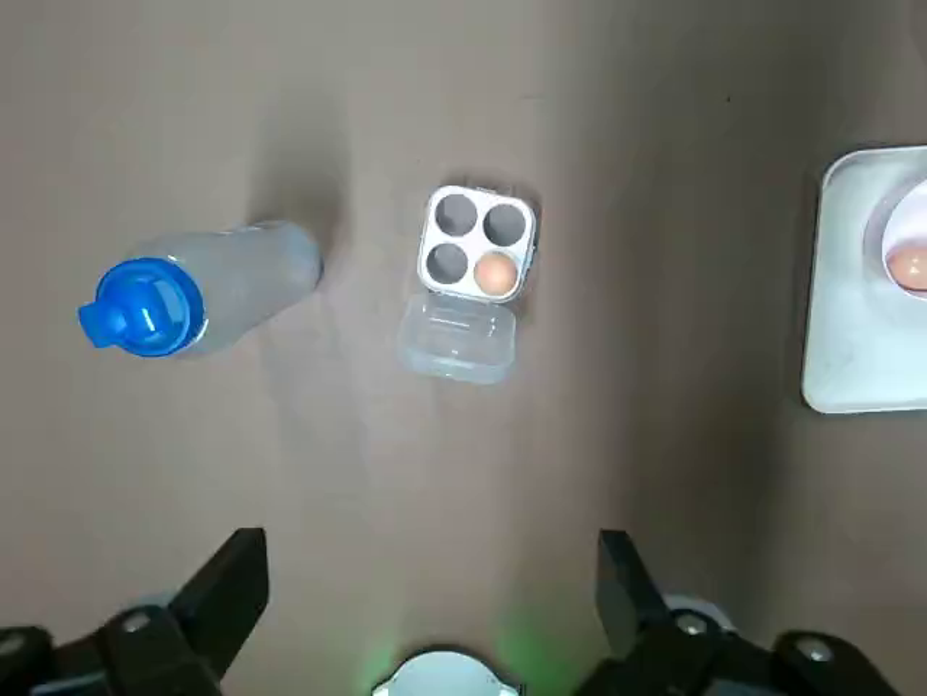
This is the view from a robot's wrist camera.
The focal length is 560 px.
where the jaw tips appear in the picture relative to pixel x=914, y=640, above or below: Above.
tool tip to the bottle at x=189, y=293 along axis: 0.208 m.
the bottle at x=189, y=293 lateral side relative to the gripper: Left.
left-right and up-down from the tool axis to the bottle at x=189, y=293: 0.172 m to the left and 0.064 m up.
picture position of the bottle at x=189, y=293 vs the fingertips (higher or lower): Higher.
